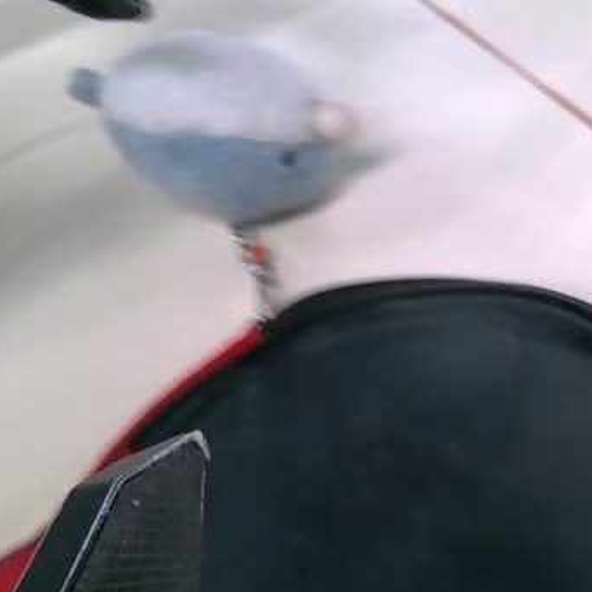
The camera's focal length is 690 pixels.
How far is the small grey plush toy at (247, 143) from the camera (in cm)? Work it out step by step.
Real size ≈ 8.9 cm
Opposite edges: (131, 54), (322, 200)
Size in the image = √((322 - 131)² + (200 - 54)²) = 240 px
Distance = focal length · real size / size in the image = 690 · 8.9 / 240 = 25.6 cm
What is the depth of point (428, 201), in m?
0.261
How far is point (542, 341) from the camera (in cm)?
21.8
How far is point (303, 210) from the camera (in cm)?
25.7
